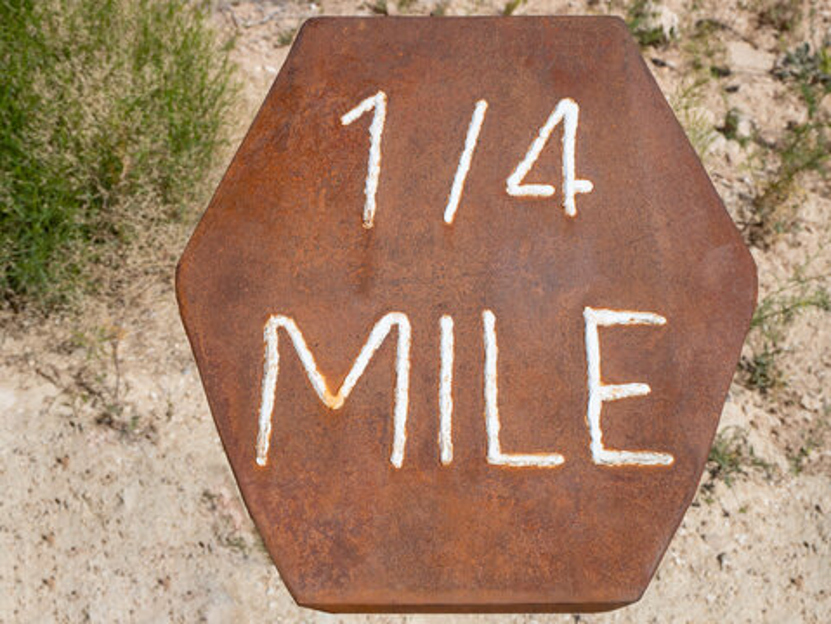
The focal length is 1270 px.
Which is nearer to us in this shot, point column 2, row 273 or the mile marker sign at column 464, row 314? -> mile marker sign at column 464, row 314
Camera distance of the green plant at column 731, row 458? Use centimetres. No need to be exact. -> 69
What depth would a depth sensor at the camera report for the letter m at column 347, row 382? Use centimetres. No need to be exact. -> 45
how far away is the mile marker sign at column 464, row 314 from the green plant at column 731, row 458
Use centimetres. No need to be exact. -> 29
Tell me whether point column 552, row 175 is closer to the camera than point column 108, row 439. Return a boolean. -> true
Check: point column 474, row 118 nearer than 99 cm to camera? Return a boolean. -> true
